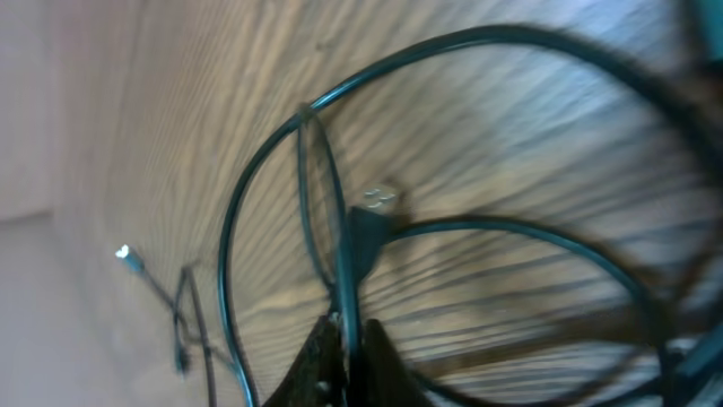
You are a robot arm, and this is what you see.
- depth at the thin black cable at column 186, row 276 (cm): 33.4
